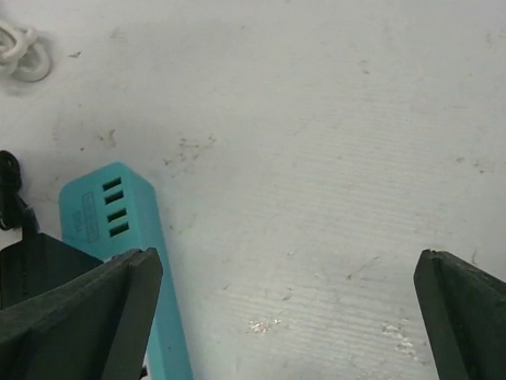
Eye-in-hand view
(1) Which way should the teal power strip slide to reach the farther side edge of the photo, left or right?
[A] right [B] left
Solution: A
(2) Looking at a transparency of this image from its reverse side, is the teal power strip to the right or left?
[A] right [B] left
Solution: A
